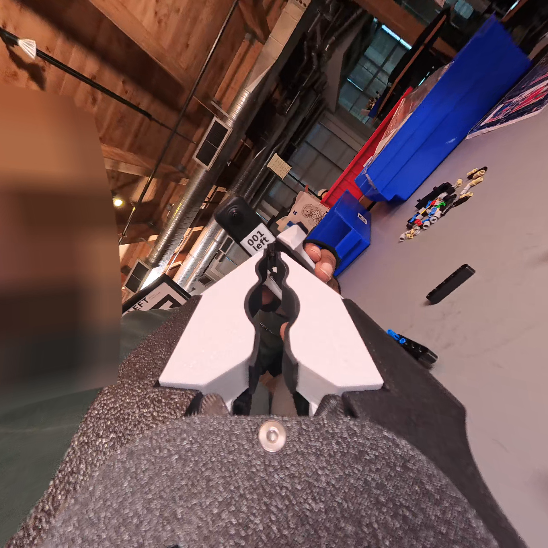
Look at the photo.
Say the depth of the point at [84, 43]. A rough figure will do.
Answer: About 2.1 meters
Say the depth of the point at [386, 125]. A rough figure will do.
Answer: About 0.7 meters
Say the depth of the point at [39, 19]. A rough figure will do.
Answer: About 1.8 meters
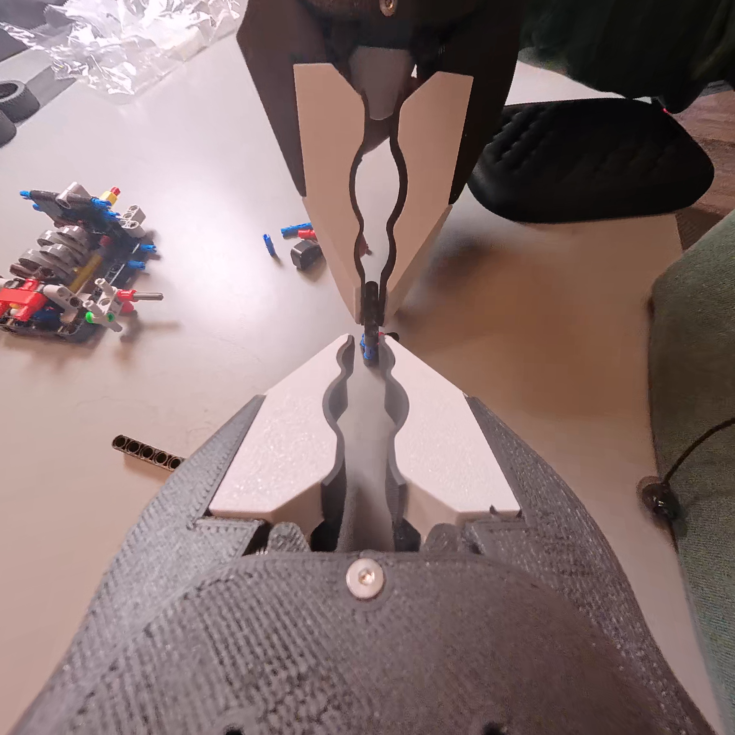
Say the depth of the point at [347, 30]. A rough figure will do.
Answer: About 0.1 meters
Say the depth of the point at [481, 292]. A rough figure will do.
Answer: About 0.2 meters
